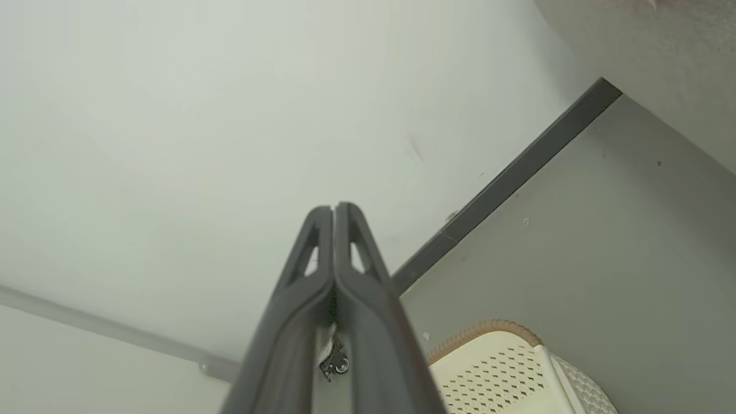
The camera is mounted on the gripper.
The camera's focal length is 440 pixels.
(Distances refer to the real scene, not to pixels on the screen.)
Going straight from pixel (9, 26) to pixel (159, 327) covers 0.579 meters.
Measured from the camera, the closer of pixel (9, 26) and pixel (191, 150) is pixel (9, 26).
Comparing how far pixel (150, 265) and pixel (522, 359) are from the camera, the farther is pixel (150, 265).
